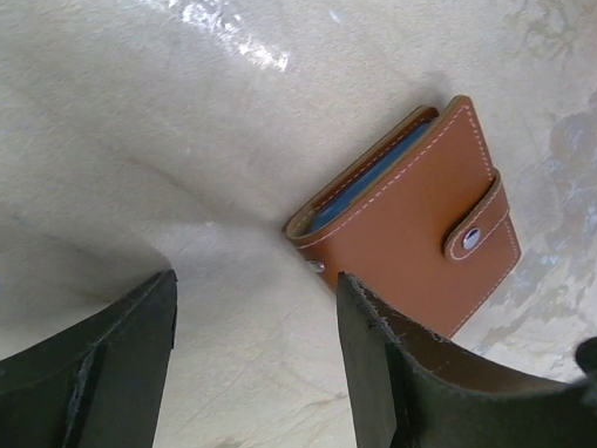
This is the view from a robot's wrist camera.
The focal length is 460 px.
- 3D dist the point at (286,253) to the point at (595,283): 25.4 cm
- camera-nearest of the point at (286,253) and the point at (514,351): the point at (286,253)
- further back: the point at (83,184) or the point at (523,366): the point at (523,366)
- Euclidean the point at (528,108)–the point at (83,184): 17.9 cm
